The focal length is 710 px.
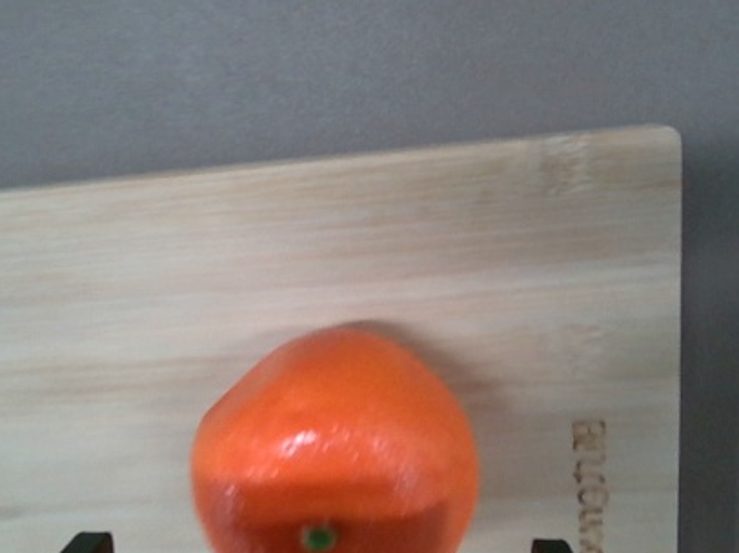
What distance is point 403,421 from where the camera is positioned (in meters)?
0.168

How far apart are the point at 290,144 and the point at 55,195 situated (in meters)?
0.072

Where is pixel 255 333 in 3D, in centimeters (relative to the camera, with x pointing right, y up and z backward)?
(-3.5, -1.8, -21.6)

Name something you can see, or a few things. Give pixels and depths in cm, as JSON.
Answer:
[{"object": "matt wooden board", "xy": [146, 322], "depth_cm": 21.8}]

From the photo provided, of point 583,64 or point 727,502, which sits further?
point 727,502

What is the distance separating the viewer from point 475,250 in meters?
0.205

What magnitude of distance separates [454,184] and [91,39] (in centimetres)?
11.8

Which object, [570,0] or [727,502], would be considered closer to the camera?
[570,0]

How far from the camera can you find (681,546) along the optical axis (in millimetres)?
232

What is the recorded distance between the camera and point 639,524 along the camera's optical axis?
0.218 metres

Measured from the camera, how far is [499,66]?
0.679 feet

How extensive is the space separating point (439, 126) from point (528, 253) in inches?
1.82

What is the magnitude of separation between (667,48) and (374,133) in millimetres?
87

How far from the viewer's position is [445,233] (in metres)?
0.204

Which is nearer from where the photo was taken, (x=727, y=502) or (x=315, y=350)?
(x=315, y=350)

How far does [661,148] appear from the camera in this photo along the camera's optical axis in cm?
19.4

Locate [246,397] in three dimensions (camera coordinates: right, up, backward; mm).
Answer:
(-32, -31, -181)

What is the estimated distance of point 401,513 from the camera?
0.165 meters
